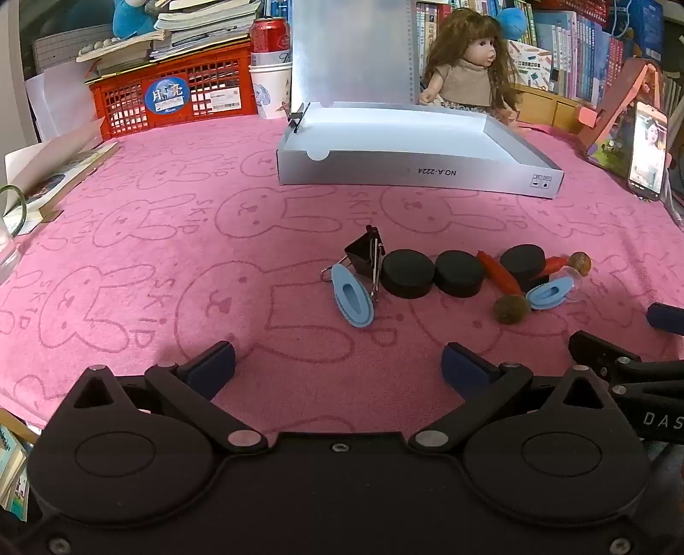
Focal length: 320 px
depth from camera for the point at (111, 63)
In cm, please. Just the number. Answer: 42.7
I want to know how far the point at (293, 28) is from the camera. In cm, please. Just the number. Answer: 43.5
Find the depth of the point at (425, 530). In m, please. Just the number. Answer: 0.036
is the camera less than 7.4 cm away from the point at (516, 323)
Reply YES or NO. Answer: NO
